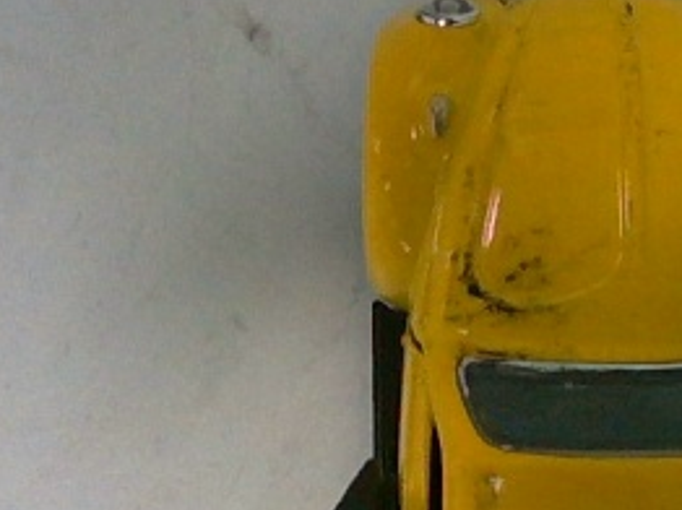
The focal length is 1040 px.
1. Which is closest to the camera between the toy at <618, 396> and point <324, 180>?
the toy at <618, 396>
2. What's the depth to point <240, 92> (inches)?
4.4 in
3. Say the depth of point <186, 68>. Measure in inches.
4.4 in
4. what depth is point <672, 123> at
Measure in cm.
8.5 cm
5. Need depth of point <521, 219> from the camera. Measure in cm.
8.4 cm
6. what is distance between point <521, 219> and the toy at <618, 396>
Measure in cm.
1.6 cm
